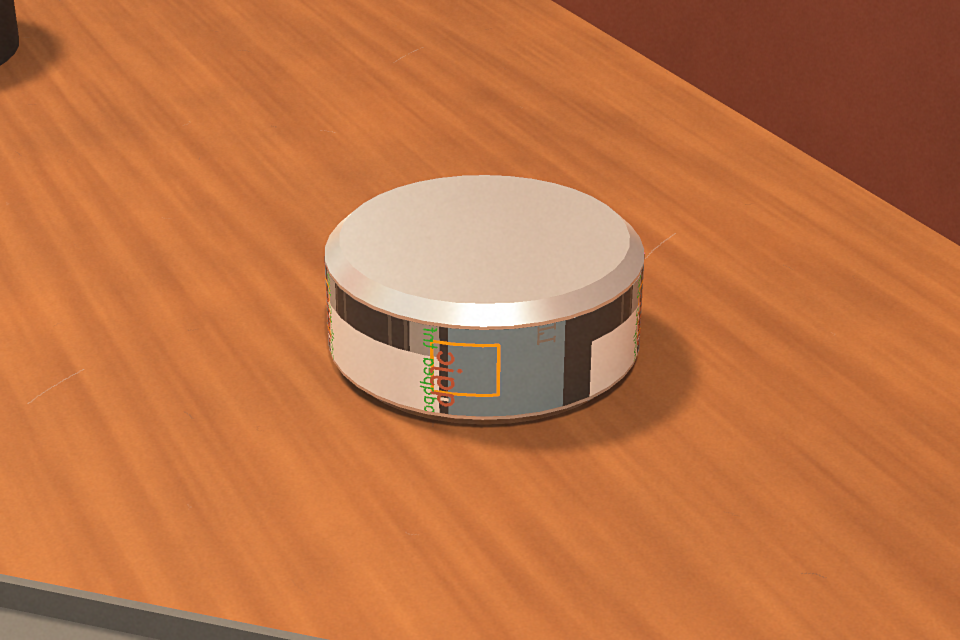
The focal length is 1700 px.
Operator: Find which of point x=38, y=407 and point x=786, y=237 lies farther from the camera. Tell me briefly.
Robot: Looks like point x=786, y=237.
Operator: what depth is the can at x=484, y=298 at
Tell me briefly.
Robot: That's 41.9 centimetres.
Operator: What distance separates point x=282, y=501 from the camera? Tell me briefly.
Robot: Somewhere near 40.3 centimetres.
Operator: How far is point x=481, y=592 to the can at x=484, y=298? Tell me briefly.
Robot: I get 7.9 centimetres.
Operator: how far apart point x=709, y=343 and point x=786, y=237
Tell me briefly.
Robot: It's about 7.4 centimetres.
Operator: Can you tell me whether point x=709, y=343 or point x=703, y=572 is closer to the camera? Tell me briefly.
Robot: Pretty sure it's point x=703, y=572.
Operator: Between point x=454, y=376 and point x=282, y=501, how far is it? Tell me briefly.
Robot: Just about 5.3 centimetres.
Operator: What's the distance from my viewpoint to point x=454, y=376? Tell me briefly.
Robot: About 42.2 centimetres.
